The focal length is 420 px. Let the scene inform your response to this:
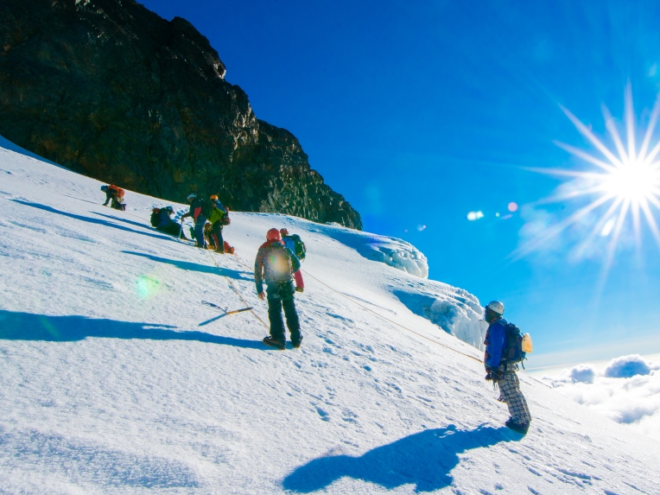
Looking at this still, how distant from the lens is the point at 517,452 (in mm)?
4156

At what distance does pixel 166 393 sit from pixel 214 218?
10.1 meters

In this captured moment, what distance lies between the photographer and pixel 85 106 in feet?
117

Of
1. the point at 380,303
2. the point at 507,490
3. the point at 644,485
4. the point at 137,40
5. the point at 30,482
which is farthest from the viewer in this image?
the point at 137,40

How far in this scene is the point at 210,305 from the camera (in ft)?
23.6

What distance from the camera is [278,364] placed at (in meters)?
5.18

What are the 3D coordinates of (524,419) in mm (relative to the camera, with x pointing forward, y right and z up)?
(4975, 2479, -2182)

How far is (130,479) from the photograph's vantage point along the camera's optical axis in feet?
7.95

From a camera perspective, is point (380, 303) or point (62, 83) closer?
point (380, 303)

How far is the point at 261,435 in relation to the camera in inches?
129

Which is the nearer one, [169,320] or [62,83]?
[169,320]

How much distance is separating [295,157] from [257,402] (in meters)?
54.5

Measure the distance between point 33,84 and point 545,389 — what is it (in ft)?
130

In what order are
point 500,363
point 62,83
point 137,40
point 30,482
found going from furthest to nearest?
1. point 137,40
2. point 62,83
3. point 500,363
4. point 30,482

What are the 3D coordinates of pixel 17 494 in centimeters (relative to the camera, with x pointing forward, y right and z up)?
(213, -151, -121)

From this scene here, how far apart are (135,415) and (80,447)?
0.58 metres

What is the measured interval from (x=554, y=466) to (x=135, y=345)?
4524mm

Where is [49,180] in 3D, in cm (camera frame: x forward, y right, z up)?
(1845, -1141, 267)

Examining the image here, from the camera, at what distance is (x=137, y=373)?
3922mm

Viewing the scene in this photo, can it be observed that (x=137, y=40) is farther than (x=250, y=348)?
Yes

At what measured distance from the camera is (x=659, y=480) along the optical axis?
4.33 metres

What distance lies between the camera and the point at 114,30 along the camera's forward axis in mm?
40919

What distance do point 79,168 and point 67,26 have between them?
12.2 metres
